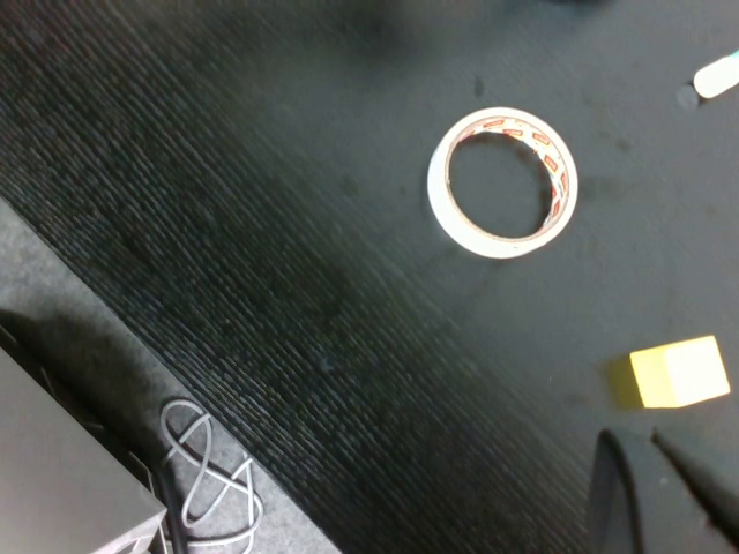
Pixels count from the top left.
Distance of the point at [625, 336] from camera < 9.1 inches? no
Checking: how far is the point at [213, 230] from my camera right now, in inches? Close to 16.6 inches.
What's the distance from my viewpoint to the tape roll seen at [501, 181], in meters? About 0.471 meters from the camera.
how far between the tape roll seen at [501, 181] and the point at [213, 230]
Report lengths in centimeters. roughly 19.4 centimeters
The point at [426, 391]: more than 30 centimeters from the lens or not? yes
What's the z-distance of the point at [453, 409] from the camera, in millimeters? Depth: 435 millimeters.
